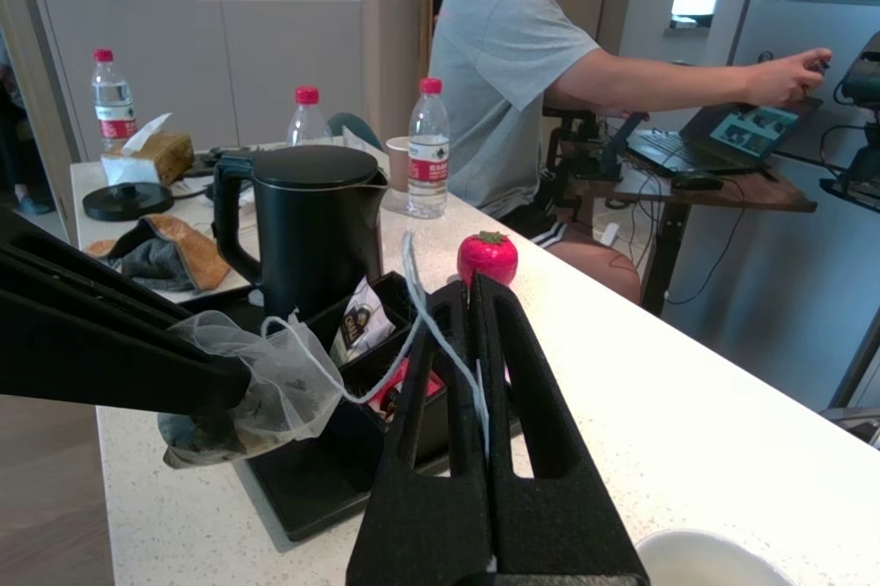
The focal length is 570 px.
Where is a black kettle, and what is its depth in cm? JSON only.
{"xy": [321, 183], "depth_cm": 50.2}
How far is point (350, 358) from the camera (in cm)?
49.7
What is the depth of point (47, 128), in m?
2.144
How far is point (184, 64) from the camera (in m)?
1.961
